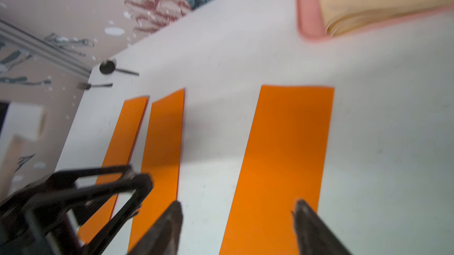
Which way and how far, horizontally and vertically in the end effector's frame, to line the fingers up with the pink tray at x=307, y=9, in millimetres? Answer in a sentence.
The gripper should go 115 mm to the right and 96 mm up.
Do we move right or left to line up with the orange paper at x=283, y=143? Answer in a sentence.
The lateral correction needed for the orange paper at x=283, y=143 is to the right.
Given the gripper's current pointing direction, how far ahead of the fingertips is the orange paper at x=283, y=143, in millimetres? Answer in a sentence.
Looking down the gripper's axis, the fingertips are behind the orange paper at x=283, y=143 by 133 mm.
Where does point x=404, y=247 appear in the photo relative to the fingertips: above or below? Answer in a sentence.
In the photo, point x=404, y=247 is below the fingertips.
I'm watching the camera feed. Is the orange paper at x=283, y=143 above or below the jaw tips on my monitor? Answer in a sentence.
In the frame, the orange paper at x=283, y=143 is above the jaw tips.
